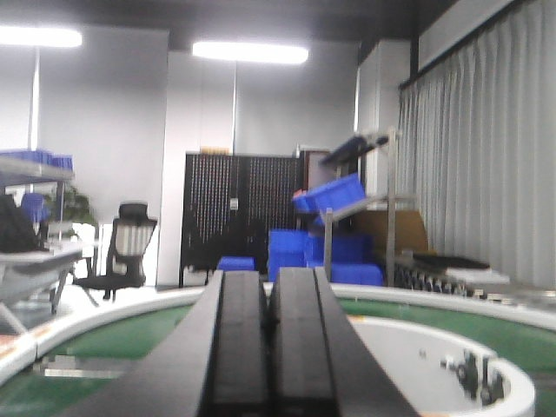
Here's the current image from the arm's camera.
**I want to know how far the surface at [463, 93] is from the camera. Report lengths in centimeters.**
355.7 cm.

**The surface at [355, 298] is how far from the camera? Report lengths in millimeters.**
1668 mm.

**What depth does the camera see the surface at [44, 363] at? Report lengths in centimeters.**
91.4 cm.

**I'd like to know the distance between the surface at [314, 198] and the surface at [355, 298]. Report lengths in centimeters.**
111.1 cm.

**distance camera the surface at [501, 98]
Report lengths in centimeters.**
304.3 cm.

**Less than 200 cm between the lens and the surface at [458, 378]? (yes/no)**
Yes.

